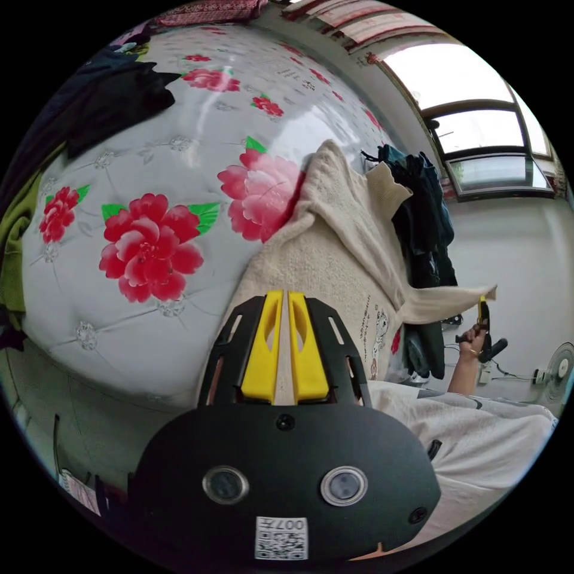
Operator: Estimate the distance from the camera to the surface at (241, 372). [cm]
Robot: About 6.6 cm.
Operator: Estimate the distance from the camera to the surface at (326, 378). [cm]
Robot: About 6.6 cm.
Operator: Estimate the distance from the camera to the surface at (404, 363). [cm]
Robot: About 60.3 cm.
